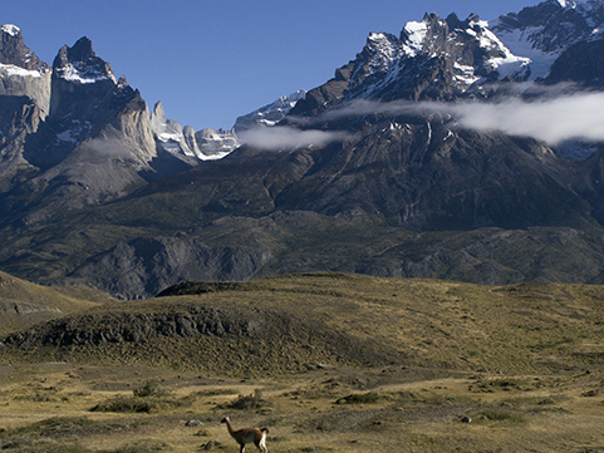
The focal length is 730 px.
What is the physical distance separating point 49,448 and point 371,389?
3265 centimetres

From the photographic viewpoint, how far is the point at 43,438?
32.8 meters

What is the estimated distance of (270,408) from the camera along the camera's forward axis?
151ft

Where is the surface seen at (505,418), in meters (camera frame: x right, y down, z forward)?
(10.86, 10.32, 40.40)

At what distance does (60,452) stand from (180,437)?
23.6 feet

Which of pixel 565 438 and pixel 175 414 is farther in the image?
pixel 175 414

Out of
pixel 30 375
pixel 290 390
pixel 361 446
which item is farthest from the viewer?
pixel 30 375

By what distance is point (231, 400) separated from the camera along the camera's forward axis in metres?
51.5

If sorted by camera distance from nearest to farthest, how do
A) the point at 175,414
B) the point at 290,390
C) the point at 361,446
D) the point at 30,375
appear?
the point at 361,446
the point at 175,414
the point at 290,390
the point at 30,375

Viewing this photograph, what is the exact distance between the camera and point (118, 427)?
121ft

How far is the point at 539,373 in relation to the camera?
245 feet

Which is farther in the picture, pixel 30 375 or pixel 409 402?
pixel 30 375

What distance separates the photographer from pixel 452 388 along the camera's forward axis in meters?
57.0

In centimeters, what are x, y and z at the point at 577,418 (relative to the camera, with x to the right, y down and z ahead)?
(1512, 1061, 4181)

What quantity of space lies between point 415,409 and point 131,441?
18.2m

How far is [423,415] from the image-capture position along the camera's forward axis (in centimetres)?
4145

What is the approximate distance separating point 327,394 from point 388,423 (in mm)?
16198

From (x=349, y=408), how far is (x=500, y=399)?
10686mm

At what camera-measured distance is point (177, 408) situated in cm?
4704

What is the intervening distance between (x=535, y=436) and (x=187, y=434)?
1698cm

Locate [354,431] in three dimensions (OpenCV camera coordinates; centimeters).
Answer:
(258, 1018, 3694)

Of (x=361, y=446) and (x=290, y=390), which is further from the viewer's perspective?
(x=290, y=390)

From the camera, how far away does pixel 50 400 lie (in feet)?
171
